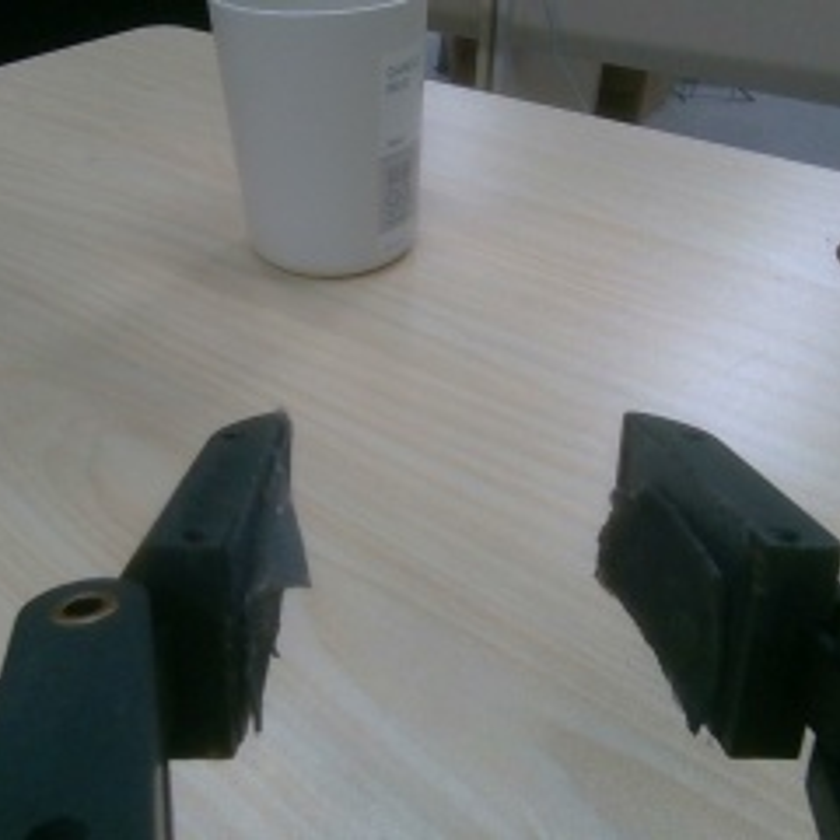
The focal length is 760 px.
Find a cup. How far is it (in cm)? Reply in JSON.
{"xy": [320, 57], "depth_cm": 23.9}
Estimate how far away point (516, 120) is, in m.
0.430
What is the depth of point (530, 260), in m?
0.308
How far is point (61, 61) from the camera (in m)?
0.518
